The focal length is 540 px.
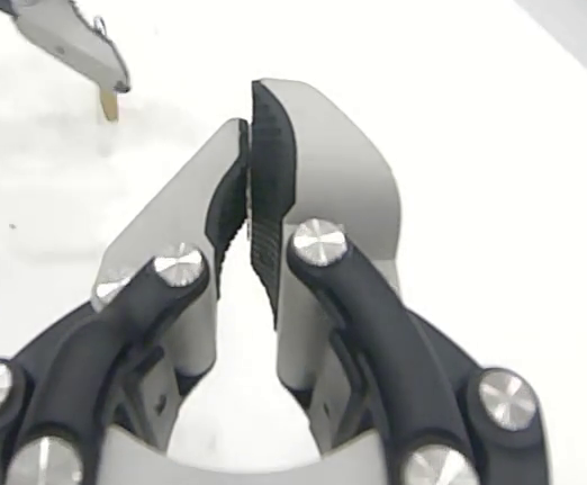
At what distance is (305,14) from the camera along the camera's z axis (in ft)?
1.462

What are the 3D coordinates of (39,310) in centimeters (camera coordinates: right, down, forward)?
(-12.3, 3.5, 26.3)

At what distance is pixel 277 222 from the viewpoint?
10.7cm

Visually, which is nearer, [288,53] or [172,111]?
[172,111]

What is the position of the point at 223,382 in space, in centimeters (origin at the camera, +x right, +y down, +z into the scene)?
(-3.1, 6.2, 25.9)

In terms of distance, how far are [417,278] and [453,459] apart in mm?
244

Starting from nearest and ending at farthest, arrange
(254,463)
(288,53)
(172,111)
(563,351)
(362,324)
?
(362,324) → (254,463) → (563,351) → (172,111) → (288,53)

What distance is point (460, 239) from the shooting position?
0.330m

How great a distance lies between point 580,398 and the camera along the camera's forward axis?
0.940 feet

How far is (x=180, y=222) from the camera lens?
0.317 ft

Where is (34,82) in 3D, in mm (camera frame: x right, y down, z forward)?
(-183, -110, 352)

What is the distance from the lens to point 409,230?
32.8 cm

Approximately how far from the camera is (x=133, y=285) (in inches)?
3.34

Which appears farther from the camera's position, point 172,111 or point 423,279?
point 172,111

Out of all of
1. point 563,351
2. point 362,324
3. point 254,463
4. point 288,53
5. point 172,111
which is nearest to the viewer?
point 362,324

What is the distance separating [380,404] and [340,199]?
37 mm

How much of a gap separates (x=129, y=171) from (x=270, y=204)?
0.232m

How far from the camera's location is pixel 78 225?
0.294 m

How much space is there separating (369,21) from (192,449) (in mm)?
361

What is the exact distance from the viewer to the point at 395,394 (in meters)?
0.078

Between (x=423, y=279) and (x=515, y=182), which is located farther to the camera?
(x=515, y=182)

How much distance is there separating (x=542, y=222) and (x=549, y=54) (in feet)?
0.633

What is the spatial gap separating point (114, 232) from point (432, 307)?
0.173 m
